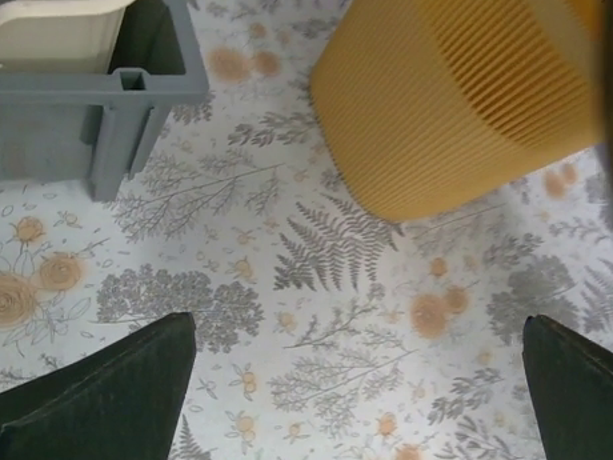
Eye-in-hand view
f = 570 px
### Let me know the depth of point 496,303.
around 608 millimeters

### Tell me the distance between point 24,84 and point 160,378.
around 238 millimeters

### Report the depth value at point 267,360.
around 487 millimeters

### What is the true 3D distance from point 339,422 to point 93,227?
around 259 millimeters

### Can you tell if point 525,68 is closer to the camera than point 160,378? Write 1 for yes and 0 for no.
0

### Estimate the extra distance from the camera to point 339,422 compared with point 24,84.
around 184 millimeters

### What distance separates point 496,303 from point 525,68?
around 297 millimeters

